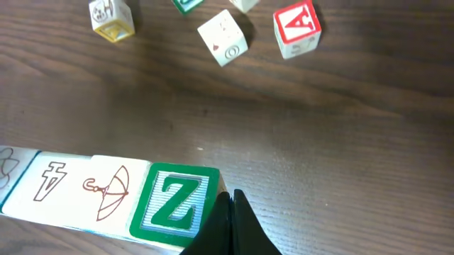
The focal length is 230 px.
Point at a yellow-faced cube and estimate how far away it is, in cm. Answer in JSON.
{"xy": [112, 24], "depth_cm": 22.4}
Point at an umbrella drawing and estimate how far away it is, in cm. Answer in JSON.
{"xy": [114, 192], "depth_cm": 9.0}
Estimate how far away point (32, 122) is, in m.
0.271
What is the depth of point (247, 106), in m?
0.208
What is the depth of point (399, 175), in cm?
17.3
